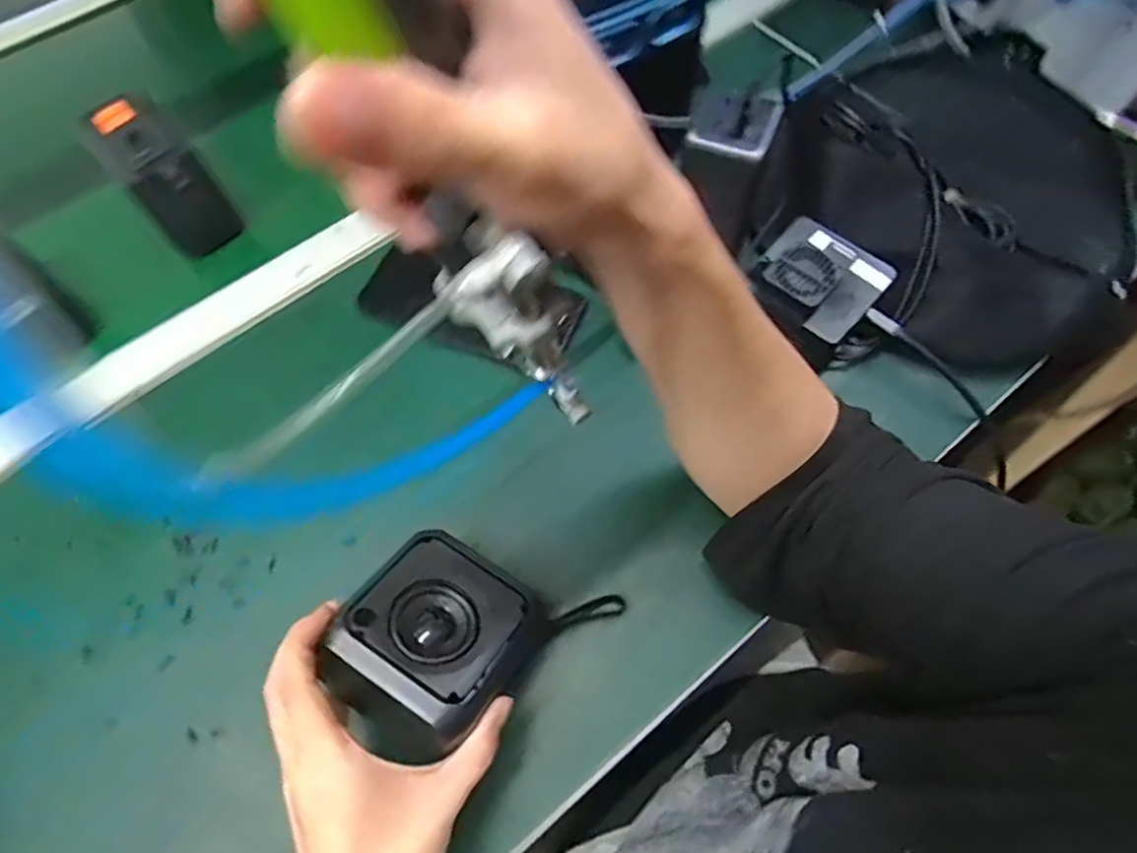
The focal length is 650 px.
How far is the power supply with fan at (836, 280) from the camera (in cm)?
43.6
